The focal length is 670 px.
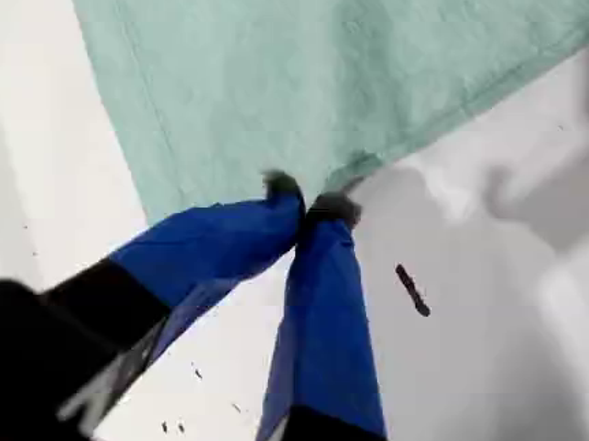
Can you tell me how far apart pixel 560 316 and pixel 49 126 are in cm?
22.7

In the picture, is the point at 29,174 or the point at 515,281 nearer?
the point at 515,281

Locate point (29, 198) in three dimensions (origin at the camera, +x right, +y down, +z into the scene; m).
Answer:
(-0.120, -0.010, 0.309)

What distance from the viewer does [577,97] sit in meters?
0.157

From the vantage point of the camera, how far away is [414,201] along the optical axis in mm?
186

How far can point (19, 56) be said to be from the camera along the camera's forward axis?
0.309 meters

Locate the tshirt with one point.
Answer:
(347, 58)

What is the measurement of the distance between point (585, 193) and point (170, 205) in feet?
0.470

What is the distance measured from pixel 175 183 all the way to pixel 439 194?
10.3 cm

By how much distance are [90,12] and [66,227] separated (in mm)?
89

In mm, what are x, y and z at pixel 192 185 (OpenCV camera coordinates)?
(-36, -12, 236)

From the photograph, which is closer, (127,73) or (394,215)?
(394,215)

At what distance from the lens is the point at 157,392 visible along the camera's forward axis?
25.4 centimetres

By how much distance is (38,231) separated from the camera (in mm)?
305

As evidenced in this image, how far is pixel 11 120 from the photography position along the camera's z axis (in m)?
0.315

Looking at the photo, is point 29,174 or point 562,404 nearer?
point 562,404

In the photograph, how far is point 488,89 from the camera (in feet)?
0.554

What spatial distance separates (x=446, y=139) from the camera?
0.179 metres
